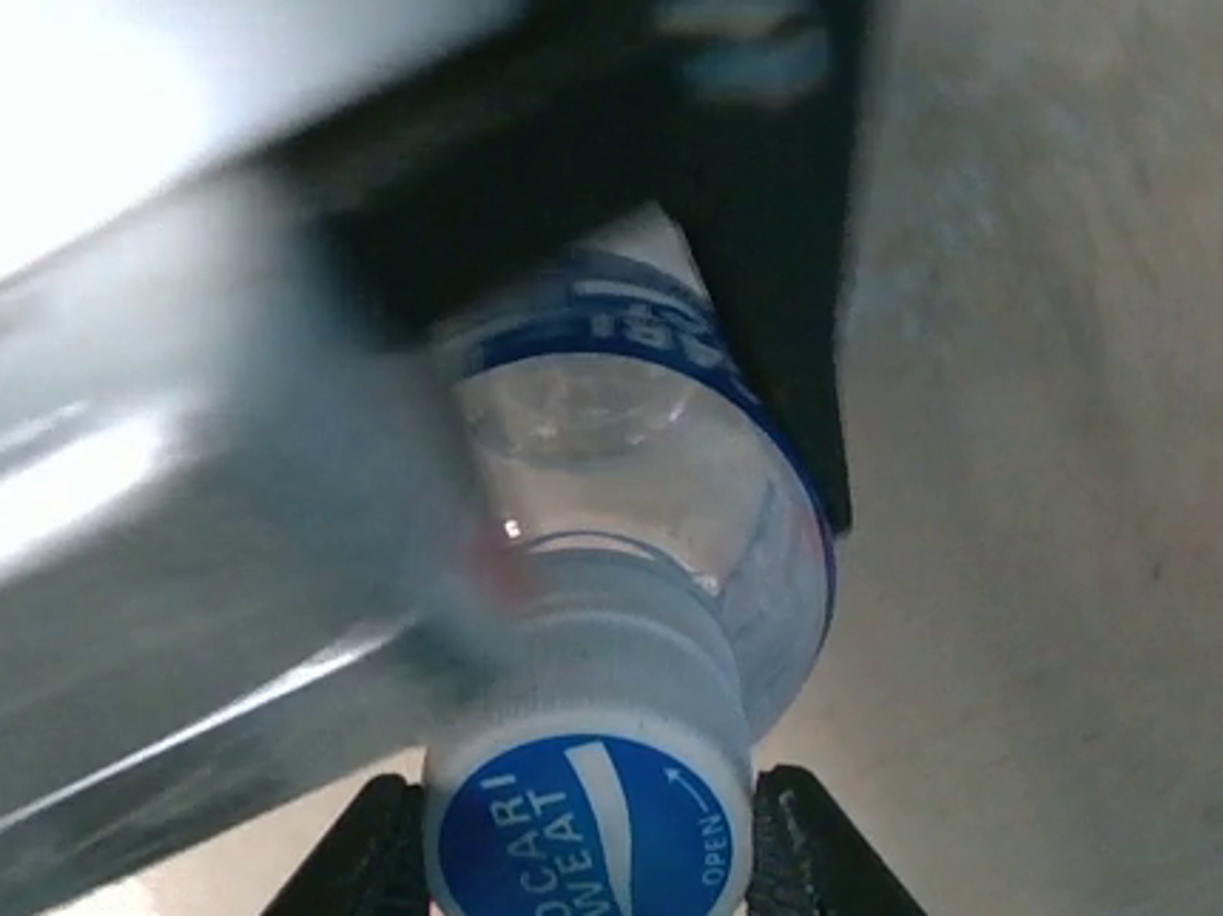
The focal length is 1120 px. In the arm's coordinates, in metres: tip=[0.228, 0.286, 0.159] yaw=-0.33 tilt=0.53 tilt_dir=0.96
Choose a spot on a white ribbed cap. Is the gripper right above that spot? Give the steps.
White ribbed cap: pixel (590, 803)
Where the gripper would land: (592, 828)
Offset right in the picture ≈ -0.001 m
Offset up in the picture ≈ 0.004 m
Picture right, in the arm's axes = (cos(yaw), sin(yaw)) = (cos(-0.33), sin(-0.33)) = (0.946, -0.324)
Picture up, in the arm's axes = (-sin(yaw), cos(yaw)) = (0.324, 0.946)
Move = offset right * picture right + offset up * picture up = -0.001 * (0.946, -0.324) + 0.004 * (0.324, 0.946) = (0.000, 0.004) m
Goal = tip + move = (0.228, 0.286) + (0.000, 0.004) = (0.228, 0.290) m
Length of the move = sqrt(0.000^2 + 0.004^2) = 0.004 m
Lined up (within 0.02 m)? 0.004 < 0.02, so yes
